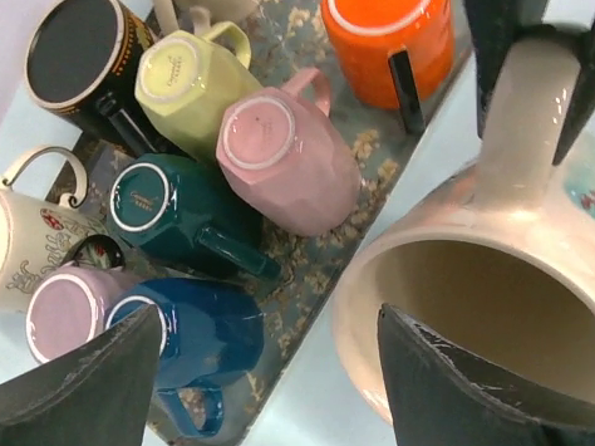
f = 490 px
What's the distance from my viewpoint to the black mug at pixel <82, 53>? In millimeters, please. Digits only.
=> 370
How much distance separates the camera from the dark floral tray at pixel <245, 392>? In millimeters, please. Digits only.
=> 384
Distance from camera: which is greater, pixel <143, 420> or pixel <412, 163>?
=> pixel <412, 163>
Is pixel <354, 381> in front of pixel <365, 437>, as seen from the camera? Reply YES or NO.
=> YES
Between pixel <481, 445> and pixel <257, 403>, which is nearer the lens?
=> pixel <481, 445>
